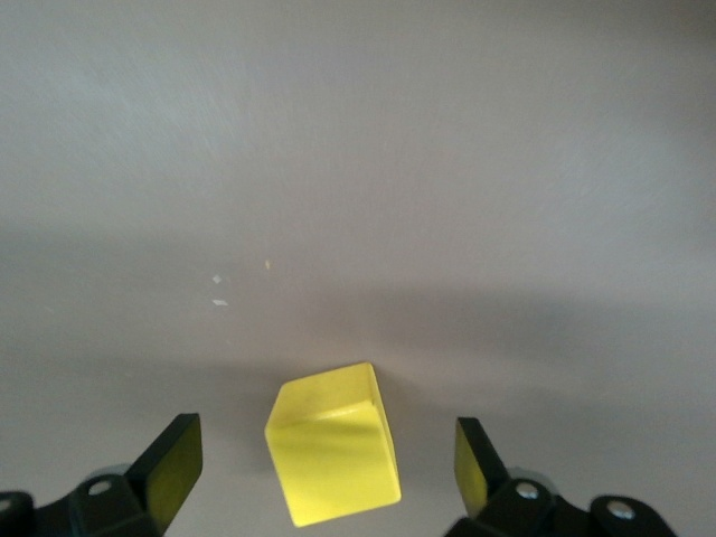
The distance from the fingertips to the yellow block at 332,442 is 19 mm.
